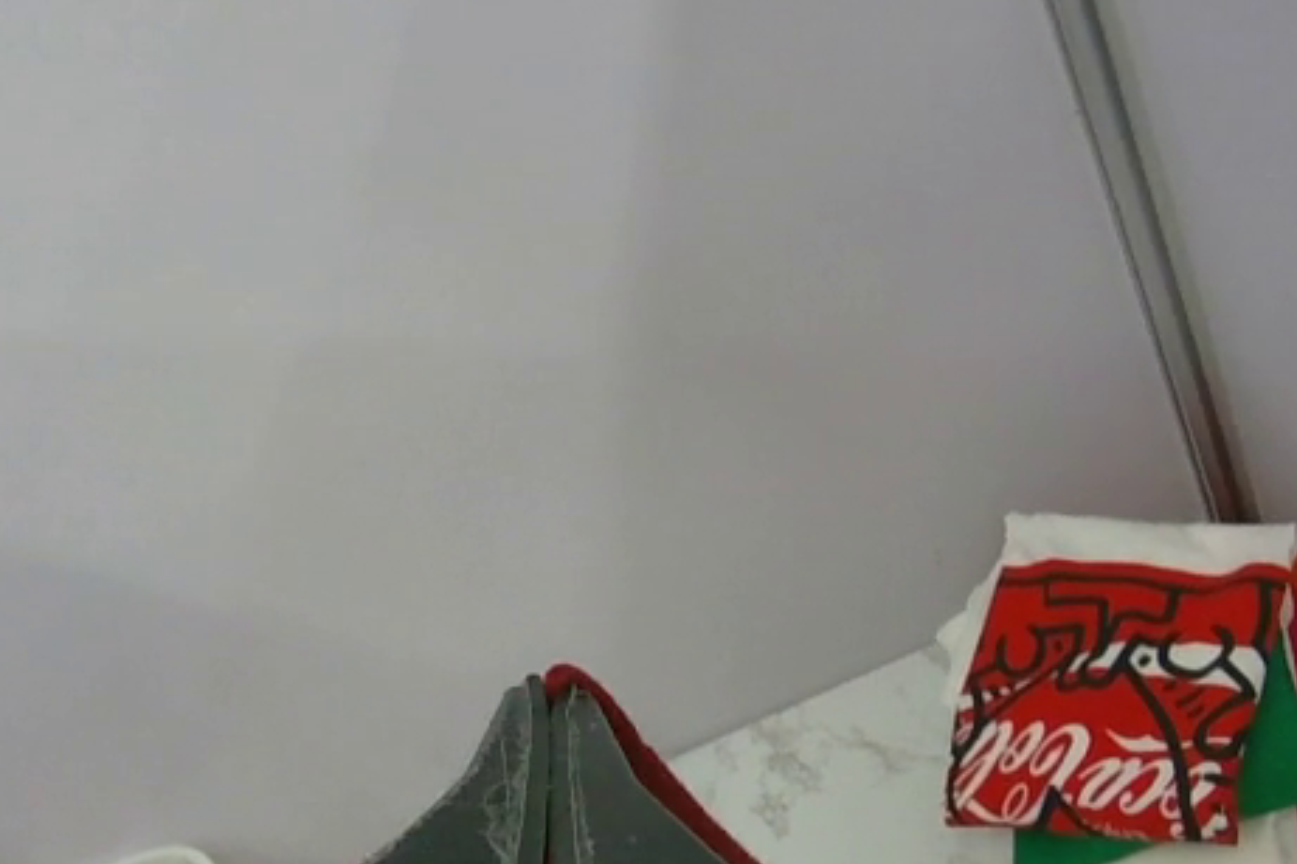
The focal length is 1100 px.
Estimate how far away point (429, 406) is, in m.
0.837
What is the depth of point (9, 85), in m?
0.708
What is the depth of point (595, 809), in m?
0.100
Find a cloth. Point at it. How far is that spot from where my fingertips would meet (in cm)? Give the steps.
Where the fingertips would meet: at (548, 716), depth ≈ 14.9 cm
Cloth: at (1115, 637), depth ≈ 69.9 cm
Ahead = object depth - fingertip depth = 69.9 - 14.9 = 55.0 cm
Right of the fingertips ≈ 35.5 cm
Down from the fingertips ≈ 2.7 cm
Straight-line distance = sqrt(ahead^2 + right^2 + down^2) = sqrt(55.0^2 + 35.5^2 + 2.7^2) = 65.5 cm
